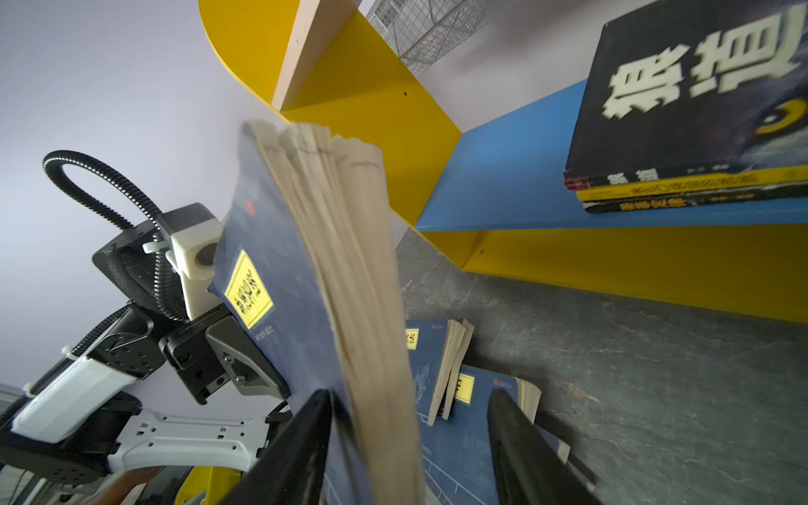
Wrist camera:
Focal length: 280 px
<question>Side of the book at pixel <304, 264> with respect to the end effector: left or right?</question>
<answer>left</answer>
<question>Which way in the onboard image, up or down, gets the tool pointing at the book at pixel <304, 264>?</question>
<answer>up</answer>
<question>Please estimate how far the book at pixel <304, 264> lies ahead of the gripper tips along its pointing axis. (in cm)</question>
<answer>0.9 centimetres</answer>
